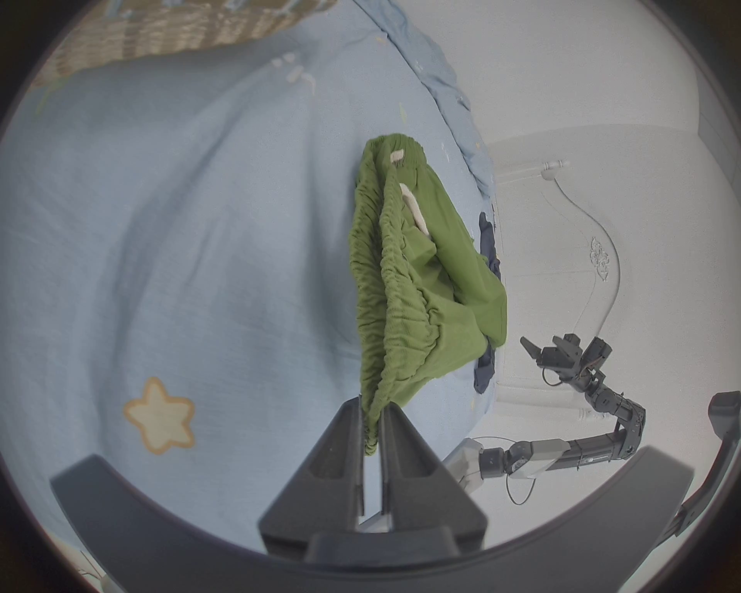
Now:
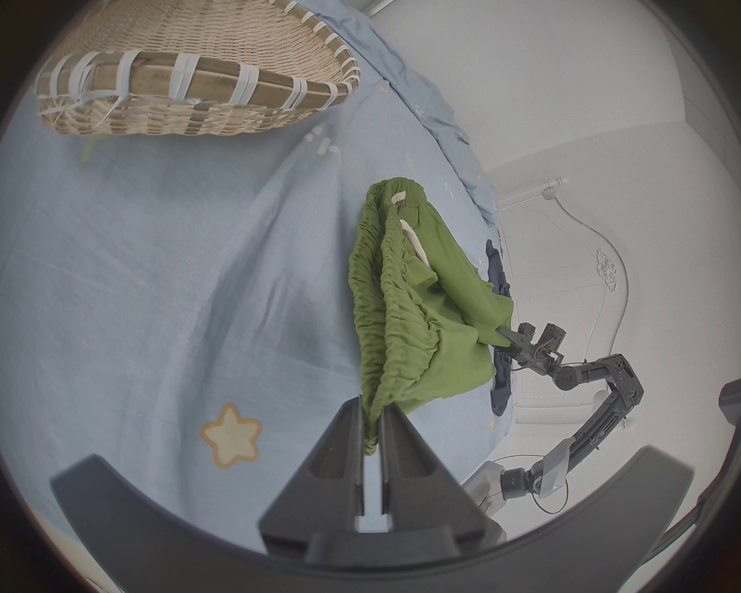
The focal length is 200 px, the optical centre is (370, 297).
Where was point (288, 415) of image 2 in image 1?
[228, 395]
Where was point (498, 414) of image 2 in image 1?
[480, 391]
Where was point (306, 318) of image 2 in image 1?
[251, 270]
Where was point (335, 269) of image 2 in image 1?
[297, 212]
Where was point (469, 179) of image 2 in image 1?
[467, 146]
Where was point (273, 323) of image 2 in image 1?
[205, 275]
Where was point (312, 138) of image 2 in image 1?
[281, 64]
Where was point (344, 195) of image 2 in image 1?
[316, 128]
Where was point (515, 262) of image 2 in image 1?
[507, 238]
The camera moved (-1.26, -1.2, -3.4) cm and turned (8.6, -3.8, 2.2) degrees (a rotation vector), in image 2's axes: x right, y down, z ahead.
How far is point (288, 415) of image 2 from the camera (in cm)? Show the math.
Match in image 1: (228, 395)
Lens distortion: too large to triangulate
Estimated depth ≈ 11.3 cm
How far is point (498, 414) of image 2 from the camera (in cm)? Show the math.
Match in image 1: (480, 391)
Lens distortion: too large to triangulate
Estimated depth ≈ 48.6 cm
